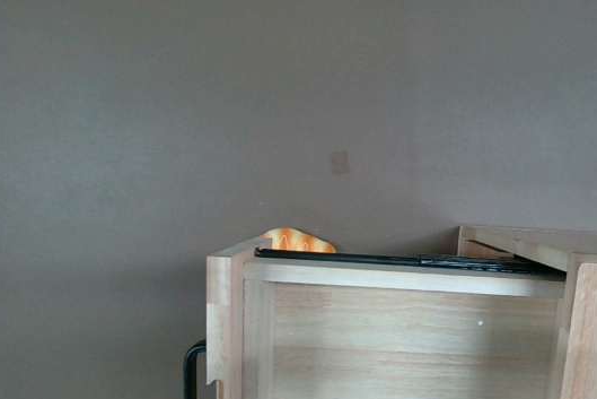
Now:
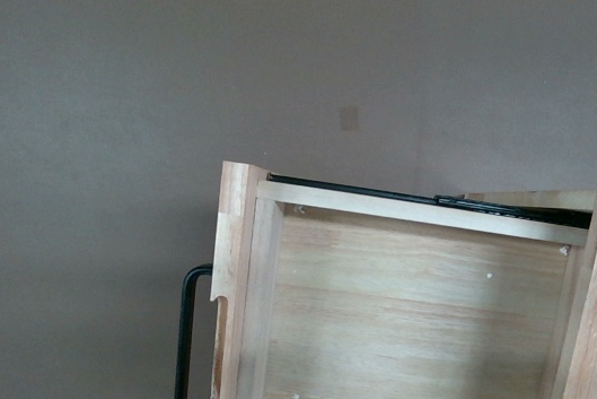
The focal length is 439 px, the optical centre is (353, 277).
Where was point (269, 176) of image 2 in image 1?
[256, 253]
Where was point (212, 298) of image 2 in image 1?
[209, 382]
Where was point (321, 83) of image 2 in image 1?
[309, 131]
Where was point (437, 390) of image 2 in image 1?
out of view
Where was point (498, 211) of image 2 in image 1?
[480, 267]
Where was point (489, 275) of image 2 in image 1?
[480, 322]
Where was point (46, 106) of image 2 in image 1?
[54, 178]
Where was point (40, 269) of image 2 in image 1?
[59, 329]
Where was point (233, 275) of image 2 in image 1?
[225, 359]
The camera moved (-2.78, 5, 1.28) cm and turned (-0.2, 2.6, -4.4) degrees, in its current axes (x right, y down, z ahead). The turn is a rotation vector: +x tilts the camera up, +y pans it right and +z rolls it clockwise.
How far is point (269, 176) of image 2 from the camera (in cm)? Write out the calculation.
Match in image 1: (256, 253)
Lens distortion: small
With the camera's turn undone = (256, 253) rotated by (0.2, -2.6, 4.4) degrees = (237, 243)
Parallax in y = 243 - 176 = 67 px
Pixels from centre = 243 - 277 = -34 px
Depth = (focal length × move down - pixels from centre × move ahead) / parallax = (439 × 5 - (-34) × 1.28) / 67 = (2195 - (-43.52)) / 67 = 2238.52 / 67 = 33.4 cm
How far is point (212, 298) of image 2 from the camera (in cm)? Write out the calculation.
Match in image 1: (209, 382)
Lens distortion: small
With the camera's turn undone = (209, 382) rotated by (0.2, -2.6, 4.4) degrees = (179, 370)
Parallax in y = 370 - 298 = 72 px
Pixels from centre = 370 - 277 = 93 px
Depth = (focal length × move down - pixels from centre × move ahead) / parallax = (439 × 5 - 93 × 1.28) / 72 = (2195 - 119.04) / 72 = 2075.96 / 72 = 28.8 cm
